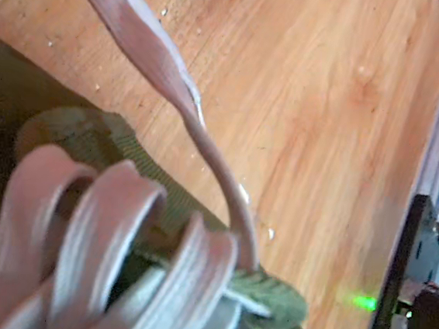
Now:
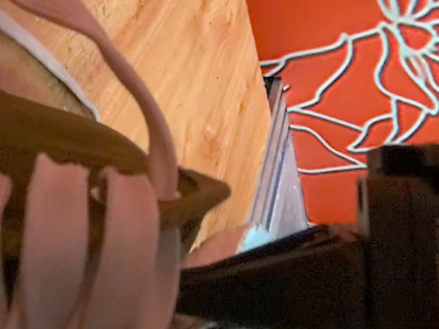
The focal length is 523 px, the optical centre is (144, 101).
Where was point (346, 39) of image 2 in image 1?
out of view
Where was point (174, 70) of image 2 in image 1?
[314, 3]
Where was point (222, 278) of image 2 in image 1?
moved
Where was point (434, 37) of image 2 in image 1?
out of view
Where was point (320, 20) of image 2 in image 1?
out of view
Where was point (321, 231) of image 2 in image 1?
moved
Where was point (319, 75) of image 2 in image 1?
out of view
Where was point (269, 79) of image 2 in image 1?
out of view
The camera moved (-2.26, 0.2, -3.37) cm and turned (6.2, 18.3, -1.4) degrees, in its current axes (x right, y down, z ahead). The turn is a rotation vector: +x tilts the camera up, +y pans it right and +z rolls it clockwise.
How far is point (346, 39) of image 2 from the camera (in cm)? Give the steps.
Match in image 1: out of view, so can't triangulate
Depth by eye ≈ 59.3 cm
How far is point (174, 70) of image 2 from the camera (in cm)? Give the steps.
Match in image 1: (314, 3)
Lens distortion: small, but non-square pixels can throw off triangulation
Depth by eye ≈ 35.7 cm
